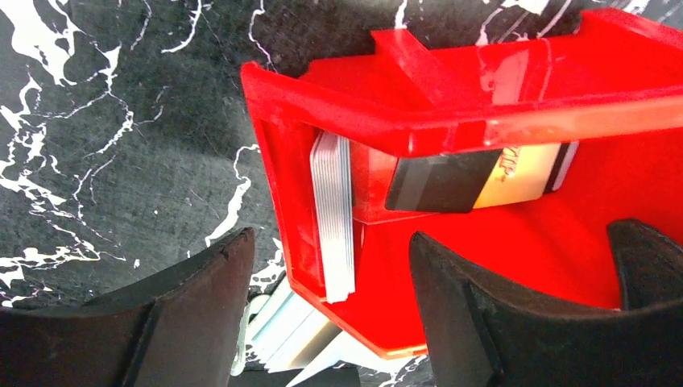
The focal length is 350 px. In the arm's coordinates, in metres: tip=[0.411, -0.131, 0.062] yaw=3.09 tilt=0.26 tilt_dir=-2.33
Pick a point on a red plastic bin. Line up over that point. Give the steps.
Red plastic bin: pixel (586, 86)
Spot straight below the gripper: (329, 238)
Gap right in the image ≈ 0.089 m
Gap up in the image ≈ 0.063 m
Image right, in the arm's axes = (cos(yaw), sin(yaw)) = (cos(3.09), sin(3.09)) = (-0.999, 0.052)
Image up, in the arm's axes = (-sin(yaw), cos(yaw)) = (-0.052, -0.999)
Move = gap right × image right + gap up × image up = 0.089 × (-0.999, 0.052) + 0.063 × (-0.052, -0.999) = (-0.092, -0.058) m
New position = tip + move = (0.411, -0.131) + (-0.092, -0.058) = (0.319, -0.189) m
Distance to move = √((-0.092)² + (-0.058)²) = 0.109 m
Lined up before the move (within 0.02 m)? 0.109 ≥ 0.02, so no
